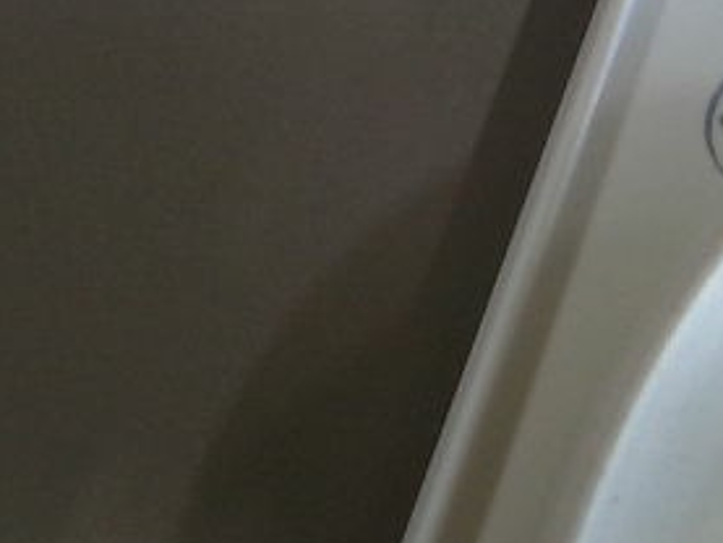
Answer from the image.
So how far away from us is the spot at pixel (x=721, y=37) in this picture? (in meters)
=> 0.24 meters.
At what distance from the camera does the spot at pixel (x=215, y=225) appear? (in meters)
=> 0.18 meters.
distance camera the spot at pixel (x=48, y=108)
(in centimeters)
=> 18 centimeters.
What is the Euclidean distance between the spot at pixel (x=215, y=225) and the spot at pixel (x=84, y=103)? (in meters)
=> 0.03 meters.
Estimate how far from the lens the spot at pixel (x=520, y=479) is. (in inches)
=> 8 inches.
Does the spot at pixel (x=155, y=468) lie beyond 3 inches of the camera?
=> Yes.
